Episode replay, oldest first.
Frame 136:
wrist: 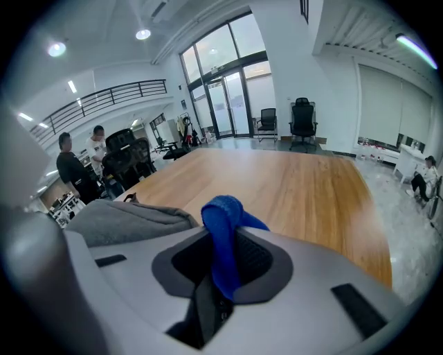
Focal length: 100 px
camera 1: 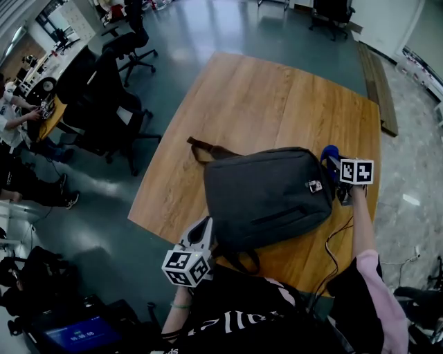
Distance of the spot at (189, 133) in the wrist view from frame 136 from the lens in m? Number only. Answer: 4.86
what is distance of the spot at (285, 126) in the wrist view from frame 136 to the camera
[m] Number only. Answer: 2.60
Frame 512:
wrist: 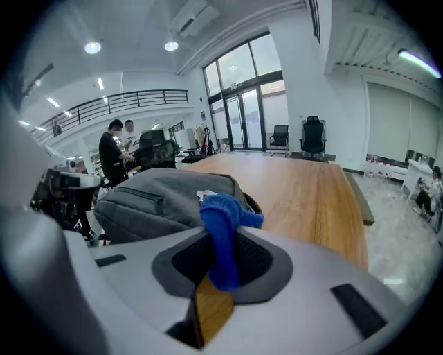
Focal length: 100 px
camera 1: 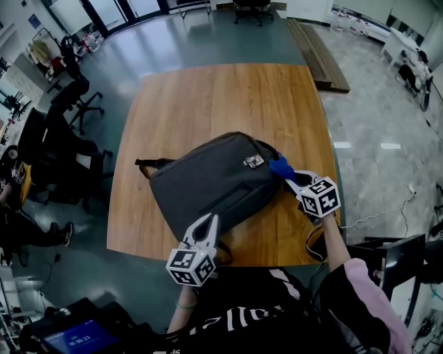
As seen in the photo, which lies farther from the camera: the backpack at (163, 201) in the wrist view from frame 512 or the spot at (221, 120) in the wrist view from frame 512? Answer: spot at (221, 120) in the wrist view from frame 512
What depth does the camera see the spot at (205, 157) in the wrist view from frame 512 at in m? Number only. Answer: 2.42
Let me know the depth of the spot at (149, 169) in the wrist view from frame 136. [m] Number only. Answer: 1.10
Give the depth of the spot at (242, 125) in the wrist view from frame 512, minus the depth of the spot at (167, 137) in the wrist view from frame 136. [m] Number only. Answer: -1.39
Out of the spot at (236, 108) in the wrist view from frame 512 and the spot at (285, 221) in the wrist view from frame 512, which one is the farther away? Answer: spot at (236, 108) in the wrist view from frame 512
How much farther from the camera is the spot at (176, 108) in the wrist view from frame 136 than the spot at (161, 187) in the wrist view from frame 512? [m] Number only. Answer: 4.29
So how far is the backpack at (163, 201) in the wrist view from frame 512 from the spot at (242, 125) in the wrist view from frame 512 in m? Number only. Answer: 4.45
